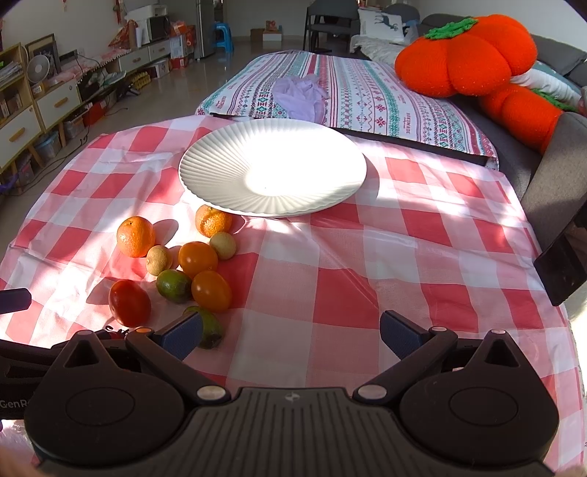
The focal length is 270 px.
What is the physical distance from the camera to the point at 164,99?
159.4 cm

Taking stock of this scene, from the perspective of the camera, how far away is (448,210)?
31.3 centimetres

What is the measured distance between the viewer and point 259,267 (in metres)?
0.242

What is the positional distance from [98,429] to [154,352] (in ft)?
0.116

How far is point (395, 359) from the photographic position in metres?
0.191

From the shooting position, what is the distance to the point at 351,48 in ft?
5.689

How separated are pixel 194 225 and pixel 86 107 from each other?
6.058 feet

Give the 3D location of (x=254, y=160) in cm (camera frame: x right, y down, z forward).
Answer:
(-4.8, -11.7, 34.1)

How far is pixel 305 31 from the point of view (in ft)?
6.831

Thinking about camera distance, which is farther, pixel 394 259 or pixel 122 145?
pixel 122 145

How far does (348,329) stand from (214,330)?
0.104m

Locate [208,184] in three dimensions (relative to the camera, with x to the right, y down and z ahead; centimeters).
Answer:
(-9.0, -7.1, 28.1)

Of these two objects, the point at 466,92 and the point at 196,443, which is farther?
the point at 466,92

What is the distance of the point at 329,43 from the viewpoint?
2971mm

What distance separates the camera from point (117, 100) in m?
1.591

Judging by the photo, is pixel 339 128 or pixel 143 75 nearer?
pixel 339 128

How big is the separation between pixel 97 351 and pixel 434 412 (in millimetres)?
90
